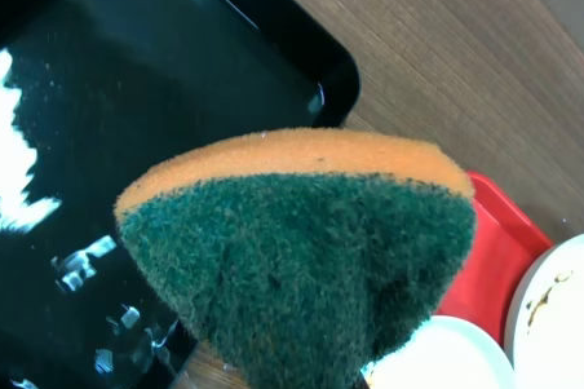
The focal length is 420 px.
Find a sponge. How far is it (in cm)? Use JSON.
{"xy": [296, 229], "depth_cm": 5.9}
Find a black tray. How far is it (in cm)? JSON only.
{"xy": [153, 73], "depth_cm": 25.2}
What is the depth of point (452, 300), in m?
0.337
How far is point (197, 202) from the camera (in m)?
0.061
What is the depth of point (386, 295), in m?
0.066
